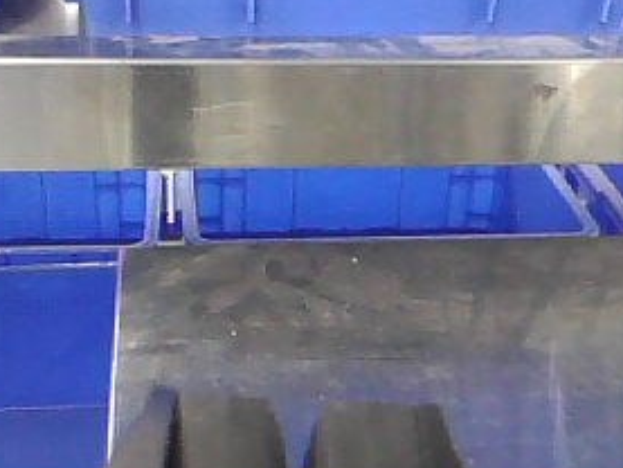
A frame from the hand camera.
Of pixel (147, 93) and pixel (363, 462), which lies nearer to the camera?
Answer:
pixel (363, 462)
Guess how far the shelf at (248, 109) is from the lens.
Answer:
approximately 0.558 metres
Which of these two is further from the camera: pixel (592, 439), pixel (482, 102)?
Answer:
pixel (482, 102)
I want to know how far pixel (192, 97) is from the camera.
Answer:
approximately 0.552 metres
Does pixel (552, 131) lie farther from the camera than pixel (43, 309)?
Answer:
no
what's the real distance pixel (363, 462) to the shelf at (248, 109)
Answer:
approximately 0.465 metres
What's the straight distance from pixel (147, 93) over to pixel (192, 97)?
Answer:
approximately 0.023 metres
